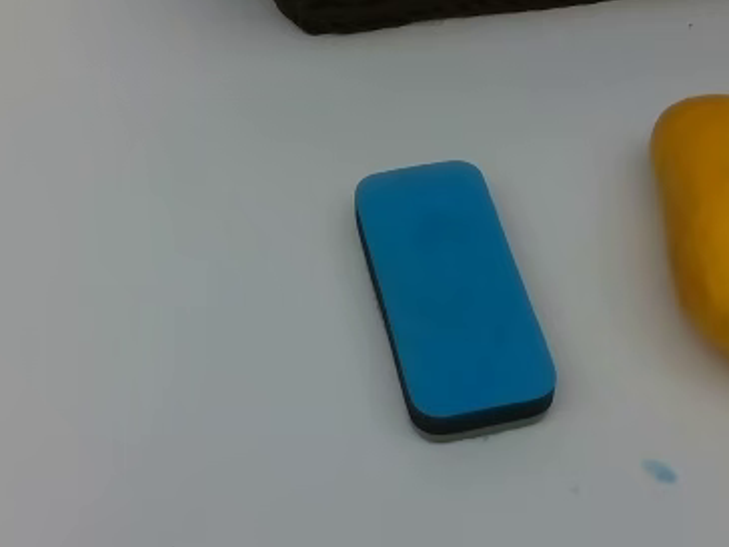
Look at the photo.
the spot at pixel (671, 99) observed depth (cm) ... 49.1
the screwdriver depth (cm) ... screwdriver not found
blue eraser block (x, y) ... (453, 297)
